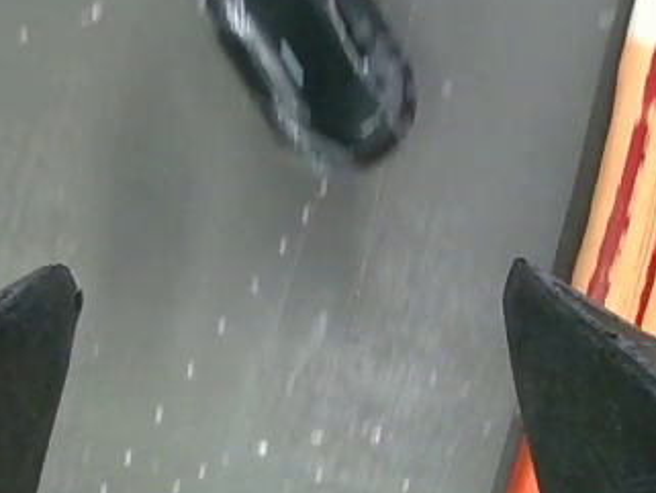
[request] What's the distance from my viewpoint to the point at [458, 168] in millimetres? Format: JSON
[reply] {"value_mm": 229}
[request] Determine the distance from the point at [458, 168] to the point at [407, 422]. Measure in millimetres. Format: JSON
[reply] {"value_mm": 76}
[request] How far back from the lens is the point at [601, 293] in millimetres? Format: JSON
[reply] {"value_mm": 229}
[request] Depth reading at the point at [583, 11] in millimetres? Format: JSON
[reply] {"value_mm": 226}
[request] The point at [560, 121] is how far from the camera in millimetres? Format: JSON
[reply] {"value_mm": 231}
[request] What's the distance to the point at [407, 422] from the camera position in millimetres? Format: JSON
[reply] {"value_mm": 240}
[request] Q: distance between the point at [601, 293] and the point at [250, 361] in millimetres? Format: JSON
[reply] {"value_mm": 101}
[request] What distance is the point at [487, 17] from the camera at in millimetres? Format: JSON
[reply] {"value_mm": 222}
